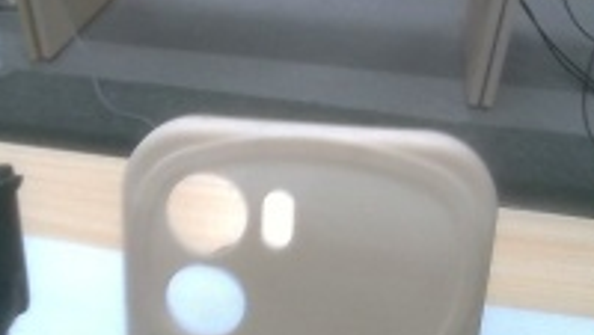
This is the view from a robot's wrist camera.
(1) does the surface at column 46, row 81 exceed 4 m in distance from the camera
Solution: No.
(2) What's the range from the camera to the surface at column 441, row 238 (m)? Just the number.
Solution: 0.14
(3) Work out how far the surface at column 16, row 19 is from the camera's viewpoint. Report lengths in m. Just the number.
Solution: 1.98
